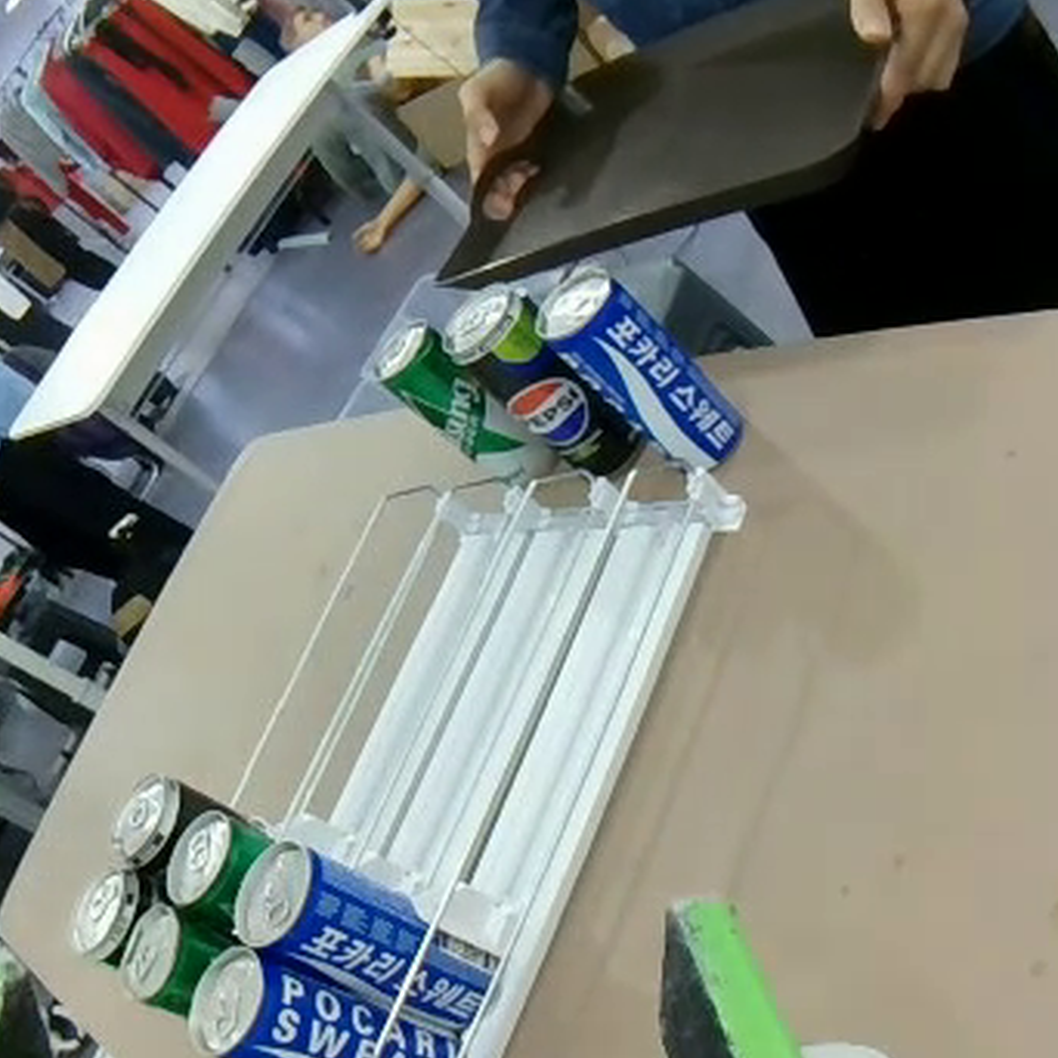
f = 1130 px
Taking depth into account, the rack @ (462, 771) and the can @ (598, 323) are 0.266m apart.
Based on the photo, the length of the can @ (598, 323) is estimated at 0.136m.
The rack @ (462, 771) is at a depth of 0.658m.
